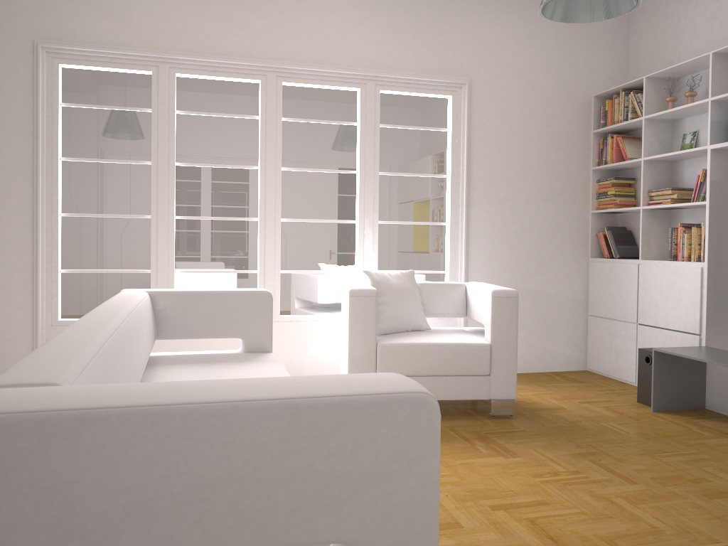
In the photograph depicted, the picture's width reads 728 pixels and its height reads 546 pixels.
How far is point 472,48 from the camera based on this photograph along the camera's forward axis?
5341mm

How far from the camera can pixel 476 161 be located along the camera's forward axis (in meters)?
5.38

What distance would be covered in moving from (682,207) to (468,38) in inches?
86.3

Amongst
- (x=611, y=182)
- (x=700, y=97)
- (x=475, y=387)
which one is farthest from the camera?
(x=611, y=182)

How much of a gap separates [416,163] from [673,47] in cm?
233

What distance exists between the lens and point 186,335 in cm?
335

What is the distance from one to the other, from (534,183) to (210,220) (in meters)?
2.78

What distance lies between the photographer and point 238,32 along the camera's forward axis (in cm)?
483

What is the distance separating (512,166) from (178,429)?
15.9 feet

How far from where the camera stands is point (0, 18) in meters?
4.40

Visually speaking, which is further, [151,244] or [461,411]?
[151,244]

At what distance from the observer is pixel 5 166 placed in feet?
14.5

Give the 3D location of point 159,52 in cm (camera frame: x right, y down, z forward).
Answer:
(-151, -153, 466)

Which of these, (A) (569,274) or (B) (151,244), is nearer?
(B) (151,244)

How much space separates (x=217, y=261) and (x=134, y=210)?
0.72m

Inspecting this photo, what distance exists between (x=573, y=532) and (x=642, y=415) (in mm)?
2016

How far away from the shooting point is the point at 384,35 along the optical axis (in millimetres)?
5134

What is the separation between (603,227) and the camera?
5714 mm

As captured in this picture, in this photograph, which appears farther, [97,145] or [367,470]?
[97,145]

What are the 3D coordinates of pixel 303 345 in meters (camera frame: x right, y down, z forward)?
(-0.48, 0.68, 5.03)

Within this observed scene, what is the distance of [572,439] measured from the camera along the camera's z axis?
12.0 ft

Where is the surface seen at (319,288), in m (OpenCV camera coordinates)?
(-0.36, 0.23, 5.10)

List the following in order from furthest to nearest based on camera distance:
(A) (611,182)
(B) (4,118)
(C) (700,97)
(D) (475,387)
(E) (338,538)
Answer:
1. (A) (611,182)
2. (C) (700,97)
3. (B) (4,118)
4. (D) (475,387)
5. (E) (338,538)
